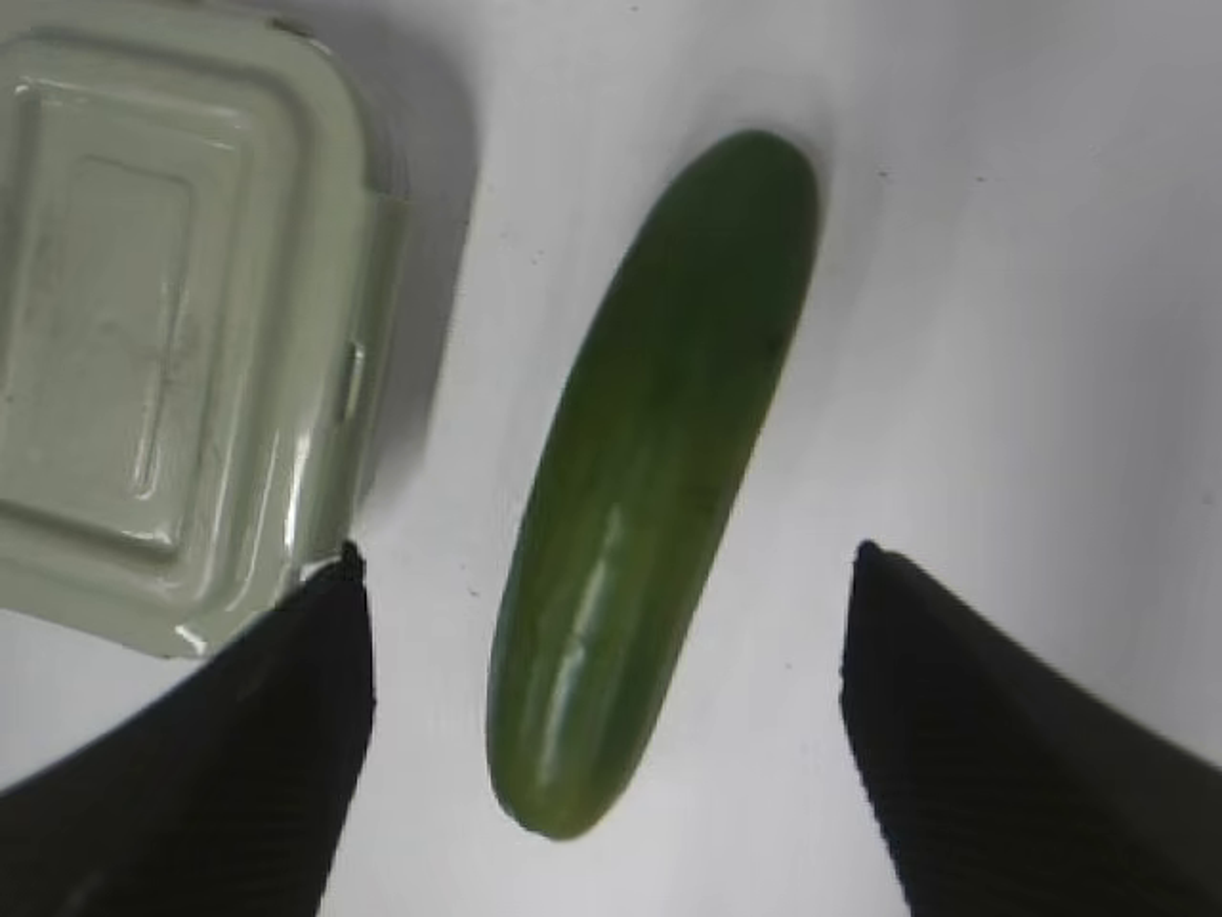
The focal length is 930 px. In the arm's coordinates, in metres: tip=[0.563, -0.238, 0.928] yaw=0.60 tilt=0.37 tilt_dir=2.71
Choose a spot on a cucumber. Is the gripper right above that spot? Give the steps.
Cucumber: at (659, 478)
Where the gripper would land: (682, 484)
Error right in the picture ≈ -0.005 m
Error up in the picture ≈ 0.001 m
Picture right, in the arm's axes = (cos(yaw), sin(yaw)) = (cos(0.60), sin(0.60)) = (0.825, 0.565)
Picture up, in the arm's axes = (-sin(yaw), cos(yaw)) = (-0.565, 0.825)
Move = error right × picture right + error up × picture up = -0.005 × (0.825, 0.565) + 0.001 × (-0.565, 0.825) = (-0.005, -0.002) m
Goal = tip + move = (0.563, -0.238) + (-0.005, -0.002) = (0.558, -0.240) m
Distance to move = √((-0.005)² + (-0.002)²) = 0.005 m
Lined up (within 0.02 m)? 0.005 < 0.02, so yes
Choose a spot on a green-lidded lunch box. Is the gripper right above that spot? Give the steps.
Green-lidded lunch box: at (184, 325)
Where the gripper would land: (682, 484)
Error right in the picture ≈ -0.115 m
Error up in the picture ≈ 0.037 m
Picture right, in the arm's axes = (cos(yaw), sin(yaw)) = (cos(0.60), sin(0.60)) = (0.825, 0.565)
Picture up, in the arm's axes = (-sin(yaw), cos(yaw)) = (-0.565, 0.825)
Move = error right × picture right + error up × picture up = -0.115 × (0.825, 0.565) + 0.037 × (-0.565, 0.825) = (-0.116, -0.034) m
Goal = tip + move = (0.563, -0.238) + (-0.116, -0.034) = (0.447, -0.272) m
Distance to move = √((-0.116)² + (-0.034)²) = 0.121 m
Lined up (within 0.02 m)? 0.121 ≥ 0.02, so no
